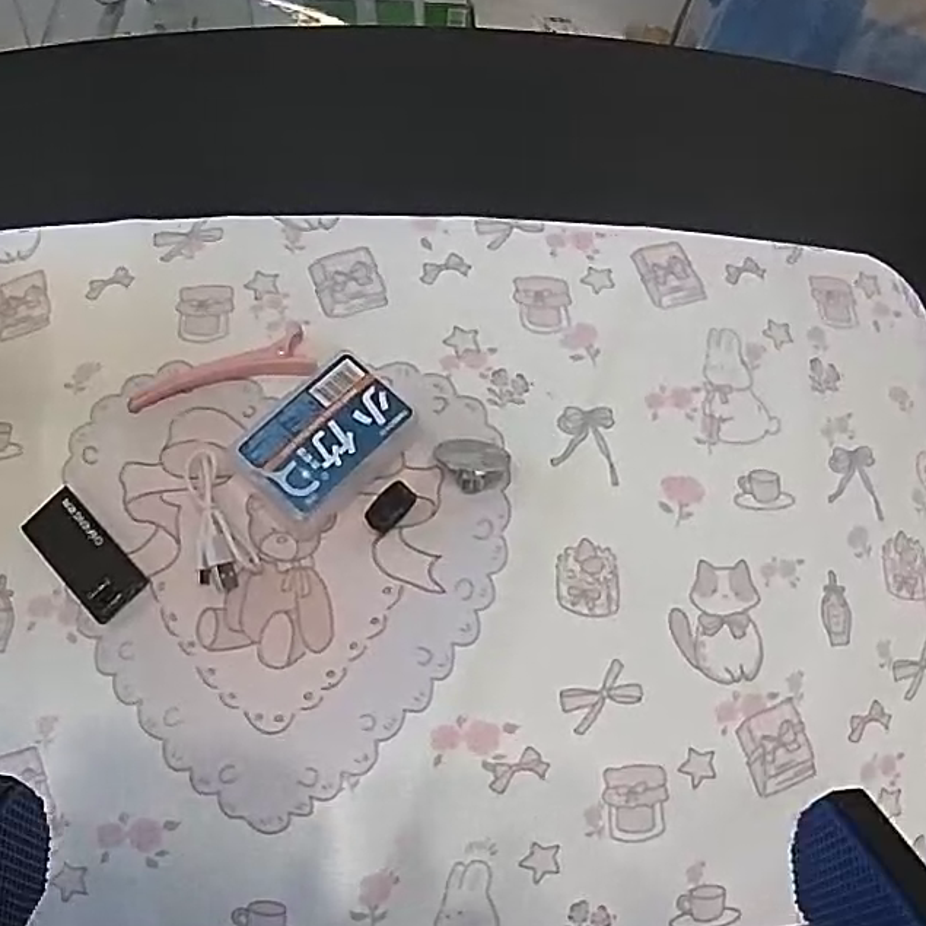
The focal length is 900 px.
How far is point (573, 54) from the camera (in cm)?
54.9
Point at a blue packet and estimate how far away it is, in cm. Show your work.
Position in the image: (323, 441)
Edge pixels: (264, 492), (388, 387)
Size in pixels = √((388 - 264)² + (492 - 387)²) = 162 px
Actual size ≈ 7.7 cm
Depth = focal length × actual size / size in pixels = 900 × 7.7 / 162 = 42.8 cm
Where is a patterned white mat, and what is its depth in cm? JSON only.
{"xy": [780, 661], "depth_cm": 42.4}
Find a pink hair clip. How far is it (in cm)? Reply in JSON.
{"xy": [220, 376], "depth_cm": 45.3}
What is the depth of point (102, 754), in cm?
39.6
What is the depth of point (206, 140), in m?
0.51
